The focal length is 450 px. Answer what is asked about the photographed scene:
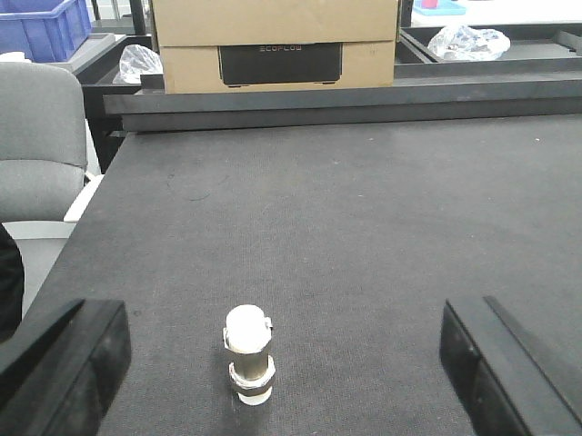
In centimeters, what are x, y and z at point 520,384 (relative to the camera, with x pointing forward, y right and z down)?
(7.7, 4.1, 3.2)

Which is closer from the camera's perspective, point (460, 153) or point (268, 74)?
point (460, 153)

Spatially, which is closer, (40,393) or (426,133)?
(40,393)

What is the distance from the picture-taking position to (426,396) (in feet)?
1.36

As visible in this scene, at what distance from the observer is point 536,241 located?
611 mm

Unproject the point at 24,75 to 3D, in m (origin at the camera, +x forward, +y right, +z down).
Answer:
(1.100, -0.624, -0.299)

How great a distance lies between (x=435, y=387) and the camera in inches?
16.61

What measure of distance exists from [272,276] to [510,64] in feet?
3.33

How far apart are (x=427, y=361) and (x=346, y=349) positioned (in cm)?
7.9

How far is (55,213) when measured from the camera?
1.20 meters

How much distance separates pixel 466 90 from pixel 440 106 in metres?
0.06

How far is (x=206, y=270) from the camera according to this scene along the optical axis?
1.875 ft

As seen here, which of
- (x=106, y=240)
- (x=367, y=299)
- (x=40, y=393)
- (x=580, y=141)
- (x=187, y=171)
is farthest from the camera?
(x=580, y=141)

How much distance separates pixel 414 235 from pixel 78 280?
444mm

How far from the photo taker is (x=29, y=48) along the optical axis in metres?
1.48

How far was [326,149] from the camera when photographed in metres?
0.86

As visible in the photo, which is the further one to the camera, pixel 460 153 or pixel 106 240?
pixel 460 153

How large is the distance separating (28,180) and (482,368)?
1294mm

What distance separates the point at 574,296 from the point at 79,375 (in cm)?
58.1

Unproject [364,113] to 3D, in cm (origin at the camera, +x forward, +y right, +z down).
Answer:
(95.1, 17.7, -18.1)

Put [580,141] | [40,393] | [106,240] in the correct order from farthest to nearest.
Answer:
[580,141] → [106,240] → [40,393]

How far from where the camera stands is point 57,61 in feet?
4.93

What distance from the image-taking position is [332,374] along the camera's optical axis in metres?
0.44
